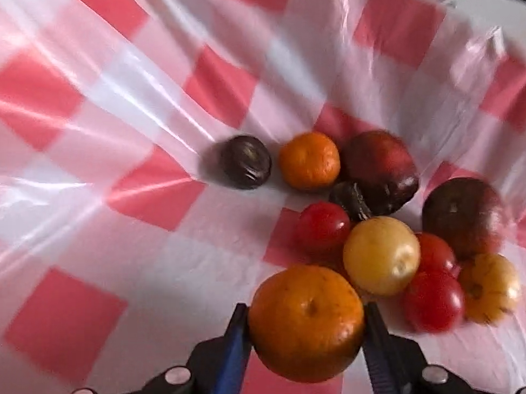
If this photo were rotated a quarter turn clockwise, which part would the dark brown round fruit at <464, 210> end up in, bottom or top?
bottom
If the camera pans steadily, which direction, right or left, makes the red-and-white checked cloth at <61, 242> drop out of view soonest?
right
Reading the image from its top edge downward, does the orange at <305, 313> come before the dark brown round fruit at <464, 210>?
no
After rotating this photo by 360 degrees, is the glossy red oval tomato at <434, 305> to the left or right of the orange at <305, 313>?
right
